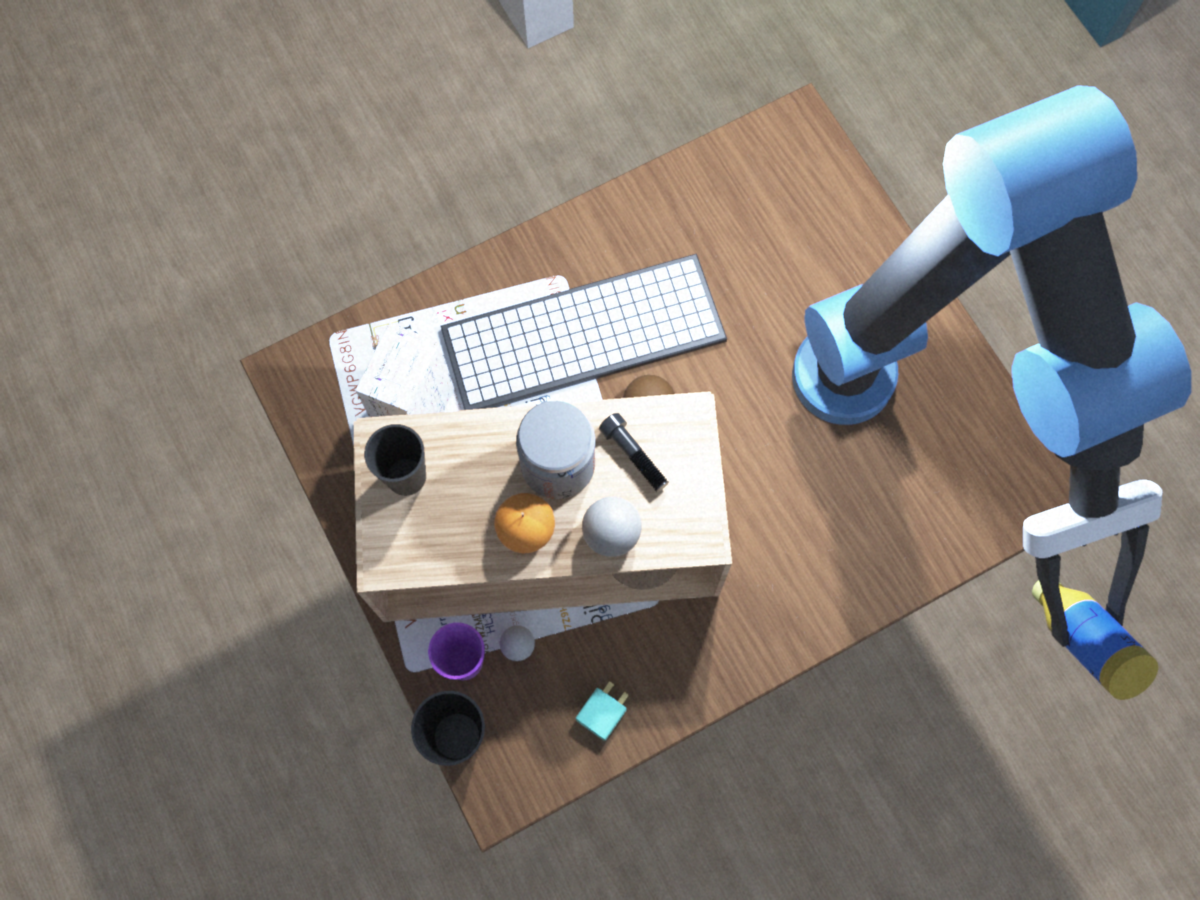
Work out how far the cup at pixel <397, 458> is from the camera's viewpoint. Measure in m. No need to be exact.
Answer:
The camera is 1.5 meters from the cup at pixel <397, 458>.
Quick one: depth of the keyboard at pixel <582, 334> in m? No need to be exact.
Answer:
1.8 meters from the camera.
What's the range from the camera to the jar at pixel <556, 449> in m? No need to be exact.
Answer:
Its depth is about 1.4 meters.
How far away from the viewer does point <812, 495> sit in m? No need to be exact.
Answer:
Somewhere near 1.7 meters.
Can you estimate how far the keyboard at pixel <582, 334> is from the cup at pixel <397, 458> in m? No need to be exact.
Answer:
It comes to 0.4 meters.
